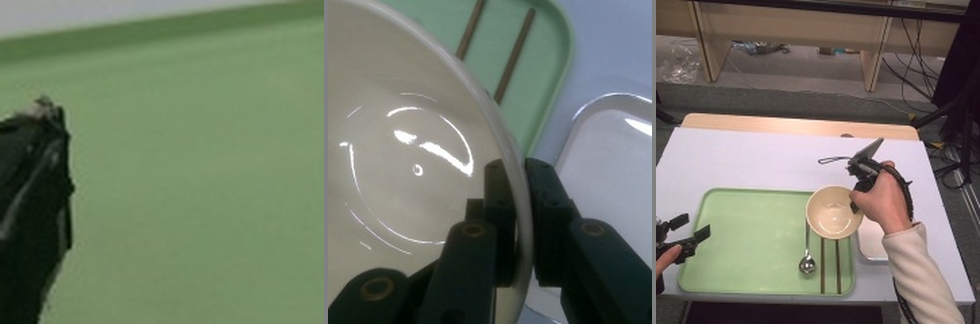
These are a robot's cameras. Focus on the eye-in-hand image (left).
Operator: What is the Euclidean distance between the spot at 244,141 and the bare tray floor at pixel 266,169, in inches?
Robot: 0.6 in
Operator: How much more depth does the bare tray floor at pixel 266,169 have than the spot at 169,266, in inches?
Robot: 1.3 in
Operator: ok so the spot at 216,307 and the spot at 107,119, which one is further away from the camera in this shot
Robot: the spot at 107,119
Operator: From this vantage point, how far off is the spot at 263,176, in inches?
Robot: 9.5 in
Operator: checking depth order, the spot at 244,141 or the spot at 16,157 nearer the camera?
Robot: the spot at 16,157
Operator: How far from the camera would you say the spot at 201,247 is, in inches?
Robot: 8.4 in
